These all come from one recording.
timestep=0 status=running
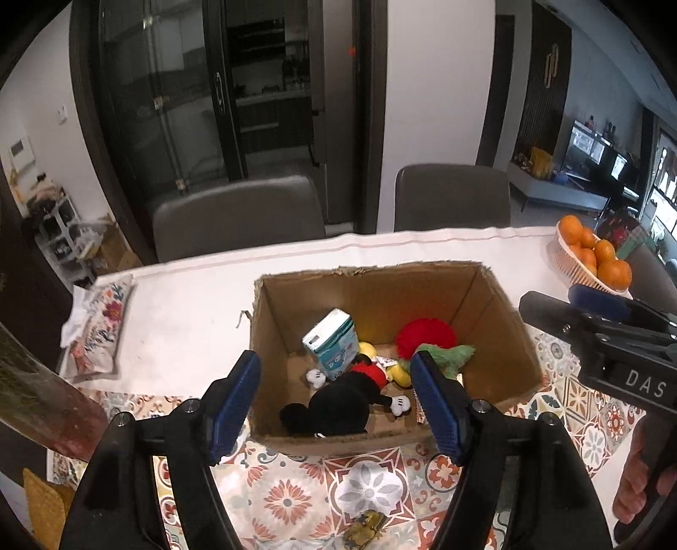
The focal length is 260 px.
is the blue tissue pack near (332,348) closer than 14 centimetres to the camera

No

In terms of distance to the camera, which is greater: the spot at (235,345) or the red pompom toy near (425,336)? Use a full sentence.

Between the red pompom toy near (425,336) and the spot at (235,345), the one that lies farther from the camera is the spot at (235,345).

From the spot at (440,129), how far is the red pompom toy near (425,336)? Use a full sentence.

The vector from the spot at (440,129) to the red pompom toy near (425,336) has a length of 126.2 centimetres.

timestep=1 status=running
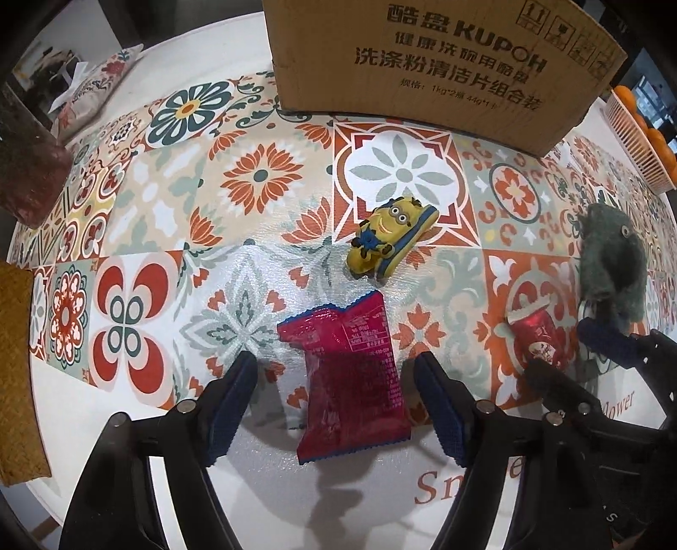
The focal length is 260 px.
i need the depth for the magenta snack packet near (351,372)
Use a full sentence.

The magenta snack packet near (351,372) has a depth from the camera of 10.3 centimetres.

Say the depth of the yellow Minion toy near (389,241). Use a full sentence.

The z-distance from the camera to the yellow Minion toy near (389,241) is 11.6 centimetres.

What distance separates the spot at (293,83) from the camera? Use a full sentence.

The depth of the spot at (293,83) is 13.2 centimetres.

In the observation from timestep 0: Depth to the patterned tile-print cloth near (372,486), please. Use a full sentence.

The photo places the patterned tile-print cloth near (372,486) at a depth of 22.9 centimetres.

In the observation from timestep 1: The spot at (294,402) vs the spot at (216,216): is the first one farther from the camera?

No

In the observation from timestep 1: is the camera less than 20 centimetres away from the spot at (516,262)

Yes

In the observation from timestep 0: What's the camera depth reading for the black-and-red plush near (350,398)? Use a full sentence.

The camera sees the black-and-red plush near (350,398) at a depth of 24.3 centimetres.

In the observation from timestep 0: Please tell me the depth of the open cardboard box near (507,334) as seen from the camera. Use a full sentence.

The open cardboard box near (507,334) is at a depth of 20.8 centimetres.

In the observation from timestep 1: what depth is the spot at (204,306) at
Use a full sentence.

As far as I can tell, the spot at (204,306) is 13.4 centimetres from the camera.

